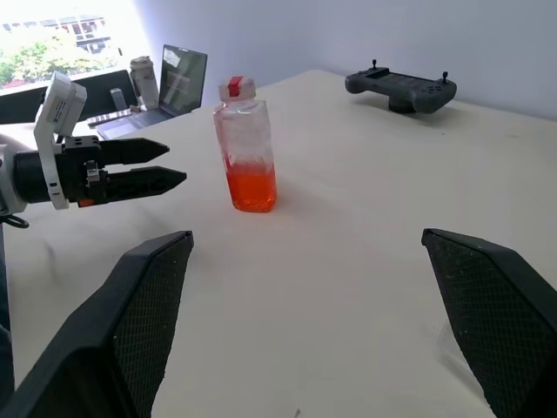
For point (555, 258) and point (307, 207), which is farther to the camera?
point (307, 207)

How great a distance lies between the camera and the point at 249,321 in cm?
29.8

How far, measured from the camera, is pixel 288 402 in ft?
0.781

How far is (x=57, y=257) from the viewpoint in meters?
0.400

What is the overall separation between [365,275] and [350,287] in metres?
0.022

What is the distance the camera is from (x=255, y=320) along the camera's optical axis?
0.980ft

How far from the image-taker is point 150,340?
0.228 feet

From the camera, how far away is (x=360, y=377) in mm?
248

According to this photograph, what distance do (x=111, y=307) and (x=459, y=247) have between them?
0.079m

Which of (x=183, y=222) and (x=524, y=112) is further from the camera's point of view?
(x=524, y=112)

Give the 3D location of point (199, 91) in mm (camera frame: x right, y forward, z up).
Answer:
(-230, 1057, 368)

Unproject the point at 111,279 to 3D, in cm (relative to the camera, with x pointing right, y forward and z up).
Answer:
(-3.3, 6.8, -1.4)

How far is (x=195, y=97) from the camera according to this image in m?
1.070

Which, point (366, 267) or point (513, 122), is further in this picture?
point (513, 122)

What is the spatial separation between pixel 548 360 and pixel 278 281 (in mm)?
283

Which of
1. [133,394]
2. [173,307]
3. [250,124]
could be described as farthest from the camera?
[250,124]

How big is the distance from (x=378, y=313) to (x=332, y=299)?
0.133ft

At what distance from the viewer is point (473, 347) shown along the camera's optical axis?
7.8 centimetres

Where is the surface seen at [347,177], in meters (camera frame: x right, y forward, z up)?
(0.103, 0.479, 0.045)

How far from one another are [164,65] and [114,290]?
1297mm

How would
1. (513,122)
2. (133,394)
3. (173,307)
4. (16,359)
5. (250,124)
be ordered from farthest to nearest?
(513,122)
(250,124)
(16,359)
(173,307)
(133,394)

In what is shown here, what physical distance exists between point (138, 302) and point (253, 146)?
33.9 cm

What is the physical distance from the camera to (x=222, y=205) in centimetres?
45.7
